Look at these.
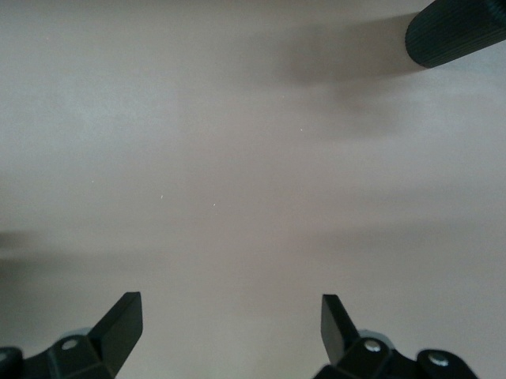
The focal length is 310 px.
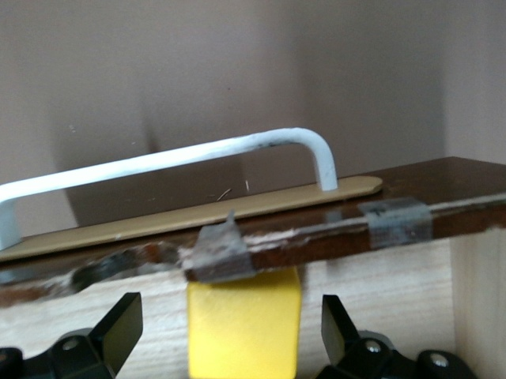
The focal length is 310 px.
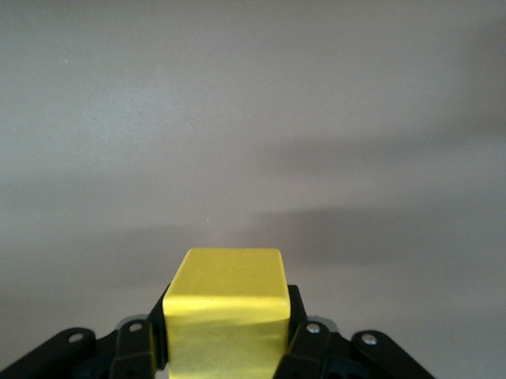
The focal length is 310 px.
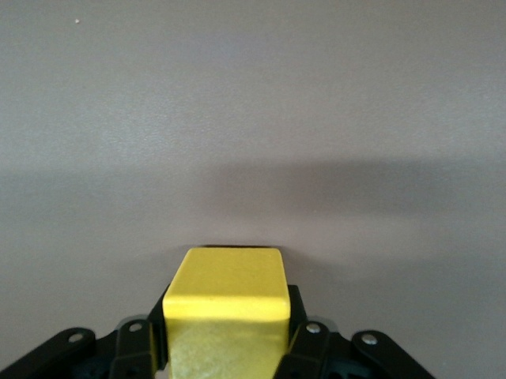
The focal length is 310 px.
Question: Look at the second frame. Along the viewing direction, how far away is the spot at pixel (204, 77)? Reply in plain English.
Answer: It's 26.4cm away.

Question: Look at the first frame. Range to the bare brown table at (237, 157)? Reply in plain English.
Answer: About 55.3cm from the camera.

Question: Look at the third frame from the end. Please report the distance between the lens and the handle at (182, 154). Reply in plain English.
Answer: 14.3cm from the camera.

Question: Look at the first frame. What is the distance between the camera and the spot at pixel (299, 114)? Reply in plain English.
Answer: The depth is 54.1cm.

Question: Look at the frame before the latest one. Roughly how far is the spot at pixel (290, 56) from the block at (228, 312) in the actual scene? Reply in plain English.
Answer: They're about 21.2cm apart.

